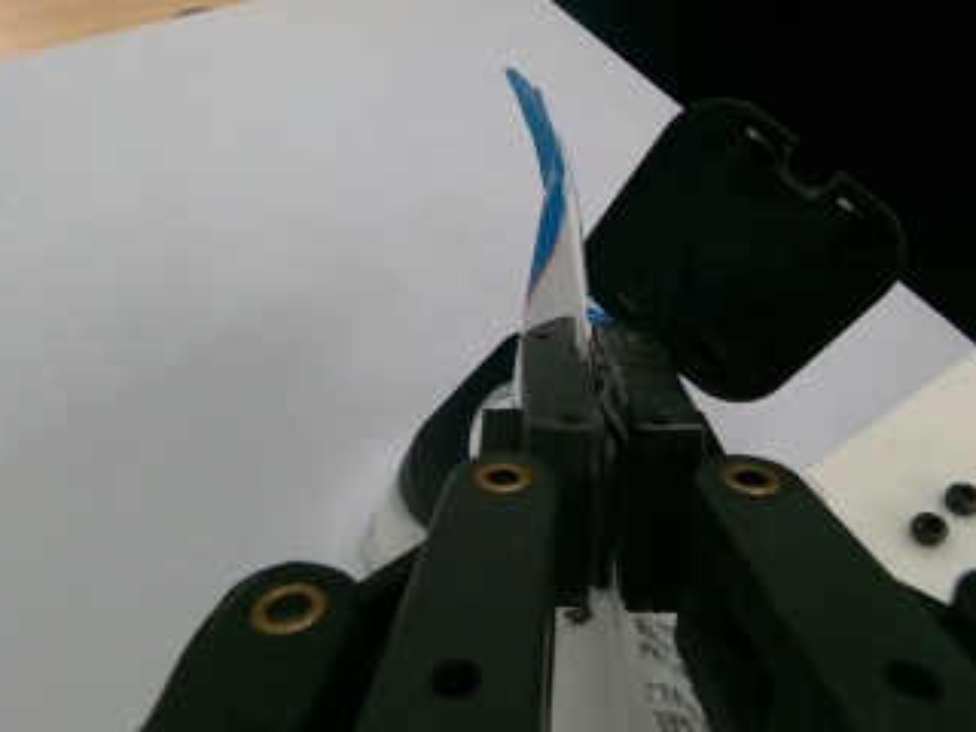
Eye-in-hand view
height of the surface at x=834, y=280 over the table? 13.9 cm
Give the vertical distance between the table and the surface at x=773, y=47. 1.6 cm
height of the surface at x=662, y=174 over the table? 13.3 cm
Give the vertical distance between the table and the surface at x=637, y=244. 11.3 cm
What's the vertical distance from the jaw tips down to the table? 15.2 cm
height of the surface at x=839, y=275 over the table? 14.1 cm
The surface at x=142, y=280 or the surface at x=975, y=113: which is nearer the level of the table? The surface at x=142, y=280
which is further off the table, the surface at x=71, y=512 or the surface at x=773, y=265 The surface at x=773, y=265
